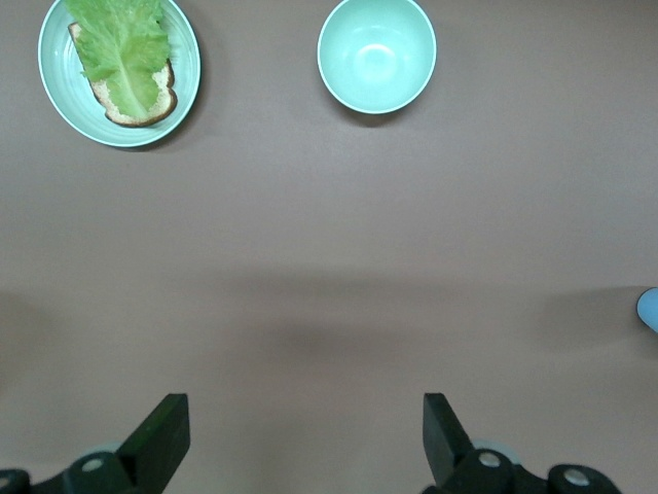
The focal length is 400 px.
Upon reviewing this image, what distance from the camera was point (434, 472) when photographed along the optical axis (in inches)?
5.25

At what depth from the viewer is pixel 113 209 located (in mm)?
541

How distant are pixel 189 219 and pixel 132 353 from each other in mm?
217

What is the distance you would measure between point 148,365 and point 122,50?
0.420m

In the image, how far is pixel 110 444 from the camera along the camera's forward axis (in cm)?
59.7

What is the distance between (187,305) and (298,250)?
6.95 inches

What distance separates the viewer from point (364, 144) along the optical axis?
51.9cm

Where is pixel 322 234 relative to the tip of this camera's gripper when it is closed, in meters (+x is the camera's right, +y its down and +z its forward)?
(-0.003, -0.086, 0.375)

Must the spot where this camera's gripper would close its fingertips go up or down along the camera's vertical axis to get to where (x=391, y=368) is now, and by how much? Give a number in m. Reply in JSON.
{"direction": "down", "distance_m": 0.105}

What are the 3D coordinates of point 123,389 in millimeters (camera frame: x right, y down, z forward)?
(-308, 204, 584)

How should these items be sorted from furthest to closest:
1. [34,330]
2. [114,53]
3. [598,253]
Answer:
[34,330], [598,253], [114,53]

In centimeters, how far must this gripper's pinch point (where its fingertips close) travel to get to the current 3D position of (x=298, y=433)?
47.4

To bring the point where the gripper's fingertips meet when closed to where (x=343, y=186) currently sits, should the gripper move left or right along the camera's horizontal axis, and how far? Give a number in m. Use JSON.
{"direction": "right", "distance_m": 0.026}

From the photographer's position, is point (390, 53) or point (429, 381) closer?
point (390, 53)

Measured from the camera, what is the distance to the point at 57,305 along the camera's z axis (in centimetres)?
56.5

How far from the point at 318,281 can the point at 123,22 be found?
39.8 centimetres

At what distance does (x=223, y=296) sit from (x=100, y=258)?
7.09 inches

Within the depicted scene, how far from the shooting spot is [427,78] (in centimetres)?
45.3

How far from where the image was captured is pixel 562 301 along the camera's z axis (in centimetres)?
54.7

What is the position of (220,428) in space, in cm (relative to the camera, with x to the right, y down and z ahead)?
(-16.6, 26.3, 59.0)

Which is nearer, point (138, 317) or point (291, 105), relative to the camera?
point (291, 105)

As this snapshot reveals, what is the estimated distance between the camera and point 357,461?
593 mm

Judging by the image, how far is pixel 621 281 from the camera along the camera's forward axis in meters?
0.540

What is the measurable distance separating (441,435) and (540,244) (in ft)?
1.594

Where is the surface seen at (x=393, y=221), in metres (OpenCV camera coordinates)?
(0.082, -0.040, 0.535)

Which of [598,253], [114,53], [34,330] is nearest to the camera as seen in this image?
[114,53]
